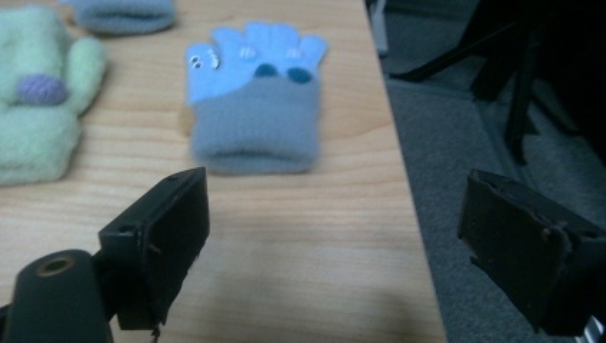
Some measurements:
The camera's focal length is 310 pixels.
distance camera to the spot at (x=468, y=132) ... 43.9 in
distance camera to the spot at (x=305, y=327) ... 4.2 in
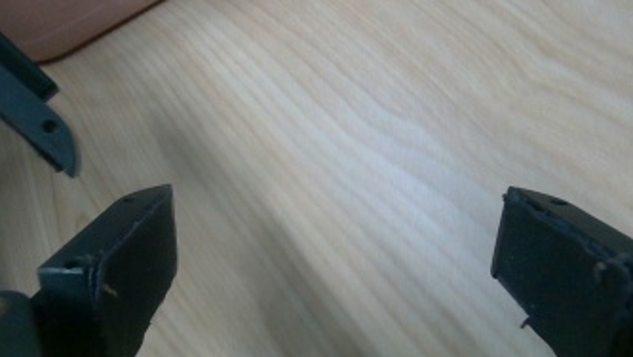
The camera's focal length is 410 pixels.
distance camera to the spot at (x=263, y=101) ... 7.2 in
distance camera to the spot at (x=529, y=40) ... 7.1 in
